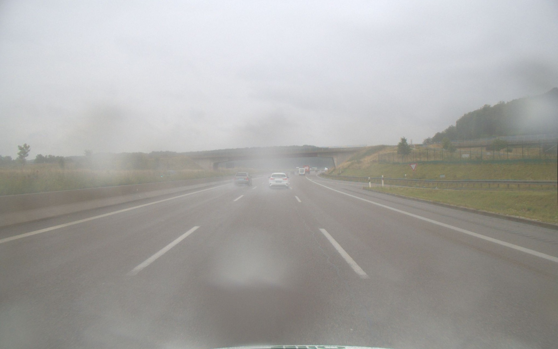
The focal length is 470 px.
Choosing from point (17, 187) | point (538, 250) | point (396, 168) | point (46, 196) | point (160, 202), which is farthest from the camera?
point (396, 168)

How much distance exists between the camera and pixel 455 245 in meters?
10.1

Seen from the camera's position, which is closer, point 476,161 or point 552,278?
point 552,278

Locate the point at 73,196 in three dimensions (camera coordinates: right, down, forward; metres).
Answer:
(-7.45, 0.83, 16.61)

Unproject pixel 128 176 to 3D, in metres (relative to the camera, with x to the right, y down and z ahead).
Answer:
(-8.17, 0.25, 24.81)

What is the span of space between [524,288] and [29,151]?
63.3m

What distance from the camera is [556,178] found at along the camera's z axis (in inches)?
1489

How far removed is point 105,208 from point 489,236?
1415 cm

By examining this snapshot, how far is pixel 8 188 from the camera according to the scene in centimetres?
1316

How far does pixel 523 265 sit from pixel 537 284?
1513 millimetres

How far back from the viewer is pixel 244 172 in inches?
1878

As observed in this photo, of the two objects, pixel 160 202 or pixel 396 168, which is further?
pixel 396 168

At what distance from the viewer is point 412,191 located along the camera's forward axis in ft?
122

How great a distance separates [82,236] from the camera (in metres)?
11.0

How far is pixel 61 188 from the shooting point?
16058mm

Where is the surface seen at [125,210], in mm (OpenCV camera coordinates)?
(-6198, 1440, 18415)

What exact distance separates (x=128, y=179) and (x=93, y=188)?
18.9 ft

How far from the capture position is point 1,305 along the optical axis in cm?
528

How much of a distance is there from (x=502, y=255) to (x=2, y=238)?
10715 mm

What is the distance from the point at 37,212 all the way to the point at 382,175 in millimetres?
36356

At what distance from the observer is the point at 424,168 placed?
66.5m

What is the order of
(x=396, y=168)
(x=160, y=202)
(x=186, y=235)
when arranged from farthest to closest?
(x=396, y=168), (x=160, y=202), (x=186, y=235)

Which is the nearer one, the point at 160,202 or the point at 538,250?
the point at 538,250
